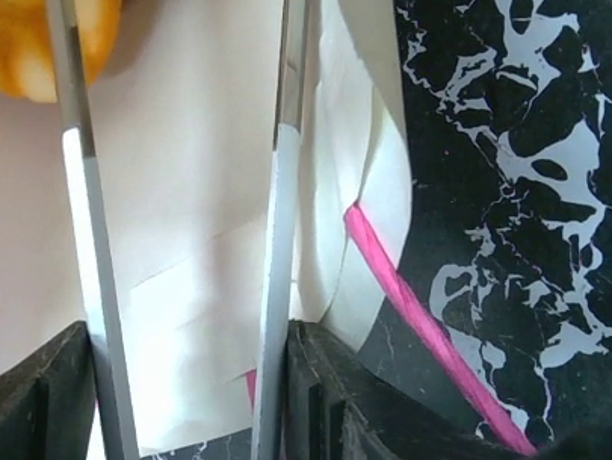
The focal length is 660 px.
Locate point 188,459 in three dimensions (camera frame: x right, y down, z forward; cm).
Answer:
(-6.2, 11.9, 33.1)

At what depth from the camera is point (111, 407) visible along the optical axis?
4.59 inches

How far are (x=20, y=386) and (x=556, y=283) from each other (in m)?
0.151

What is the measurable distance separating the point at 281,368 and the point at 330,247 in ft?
0.093

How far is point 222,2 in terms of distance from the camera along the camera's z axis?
194 millimetres

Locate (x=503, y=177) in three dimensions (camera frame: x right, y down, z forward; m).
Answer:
(0.056, -0.015, 0.199)

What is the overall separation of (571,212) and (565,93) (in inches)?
1.26

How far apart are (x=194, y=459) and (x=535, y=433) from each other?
18.5 cm

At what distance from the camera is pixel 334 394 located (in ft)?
0.315

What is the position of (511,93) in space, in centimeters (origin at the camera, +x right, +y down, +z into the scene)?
(5.7, -3.8, 19.3)

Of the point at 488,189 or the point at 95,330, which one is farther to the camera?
the point at 488,189

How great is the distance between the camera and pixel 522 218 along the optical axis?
0.647 ft

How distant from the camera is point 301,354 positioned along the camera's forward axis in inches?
4.78

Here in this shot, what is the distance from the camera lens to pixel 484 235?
0.206 m

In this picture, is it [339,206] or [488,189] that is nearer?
[339,206]

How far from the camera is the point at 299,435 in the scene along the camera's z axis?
84 mm

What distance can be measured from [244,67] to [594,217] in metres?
0.104

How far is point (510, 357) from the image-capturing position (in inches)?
8.12

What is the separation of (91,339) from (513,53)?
0.138 m

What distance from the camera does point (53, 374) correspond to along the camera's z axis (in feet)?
0.343
